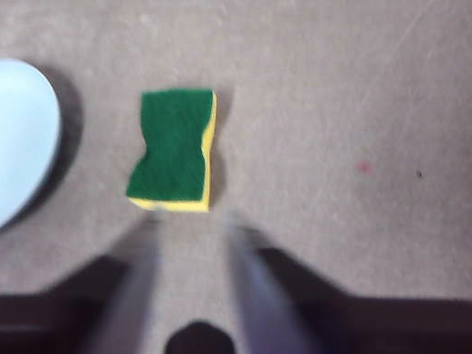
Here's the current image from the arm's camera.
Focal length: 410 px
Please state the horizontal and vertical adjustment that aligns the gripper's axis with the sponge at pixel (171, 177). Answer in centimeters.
1.7 left; 7.7 down
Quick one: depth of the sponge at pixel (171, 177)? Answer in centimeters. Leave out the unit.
33.0
